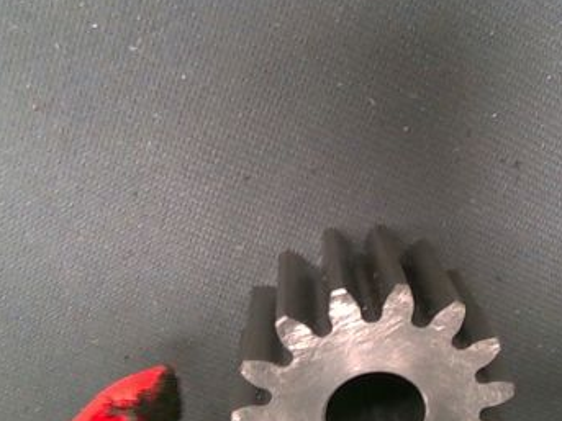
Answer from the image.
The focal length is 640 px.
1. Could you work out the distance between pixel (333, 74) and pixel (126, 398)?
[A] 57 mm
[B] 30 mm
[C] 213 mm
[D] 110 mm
[A]
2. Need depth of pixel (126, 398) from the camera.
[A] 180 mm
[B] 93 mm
[B]
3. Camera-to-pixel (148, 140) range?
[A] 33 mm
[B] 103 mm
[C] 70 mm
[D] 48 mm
[B]
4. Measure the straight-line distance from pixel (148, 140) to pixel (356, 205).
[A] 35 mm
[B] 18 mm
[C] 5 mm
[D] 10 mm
[A]
